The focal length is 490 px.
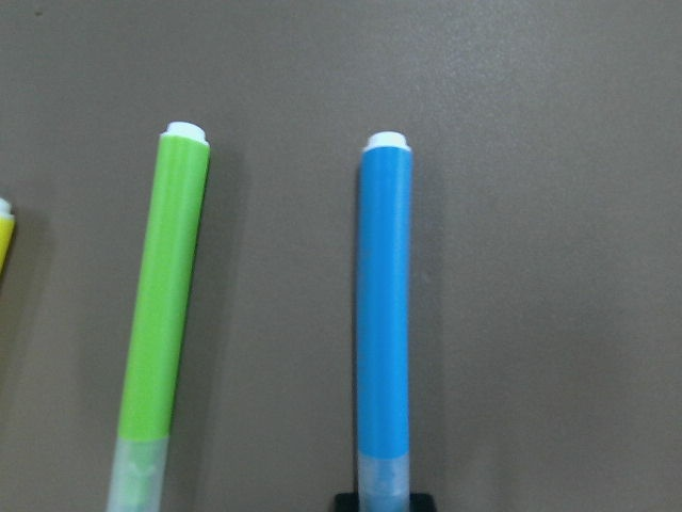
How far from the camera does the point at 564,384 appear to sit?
0.512 ft

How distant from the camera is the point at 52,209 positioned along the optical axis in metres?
0.166

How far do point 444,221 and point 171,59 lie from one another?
10.9 centimetres

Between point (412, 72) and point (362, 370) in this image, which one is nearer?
point (362, 370)

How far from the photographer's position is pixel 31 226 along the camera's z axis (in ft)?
0.542

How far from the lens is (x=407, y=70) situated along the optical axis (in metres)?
0.167

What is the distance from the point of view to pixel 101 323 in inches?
6.36

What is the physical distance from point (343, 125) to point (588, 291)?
3.82 inches

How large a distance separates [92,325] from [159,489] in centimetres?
5.6

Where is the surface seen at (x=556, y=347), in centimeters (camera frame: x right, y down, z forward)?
(6.9, 3.0, 15.7)

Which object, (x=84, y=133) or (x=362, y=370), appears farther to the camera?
(x=84, y=133)

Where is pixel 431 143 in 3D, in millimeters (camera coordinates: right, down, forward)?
(30, -37, 165)

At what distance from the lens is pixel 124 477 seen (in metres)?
0.145

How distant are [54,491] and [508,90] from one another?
7.81 inches

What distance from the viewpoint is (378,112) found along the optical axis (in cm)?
16.6

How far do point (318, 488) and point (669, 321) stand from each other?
0.124m

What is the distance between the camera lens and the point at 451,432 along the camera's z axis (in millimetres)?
156

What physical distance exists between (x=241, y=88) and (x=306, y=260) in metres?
0.064

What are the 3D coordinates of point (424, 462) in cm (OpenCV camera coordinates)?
(2.6, 6.6, 15.5)

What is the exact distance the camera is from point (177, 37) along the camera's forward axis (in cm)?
17.1
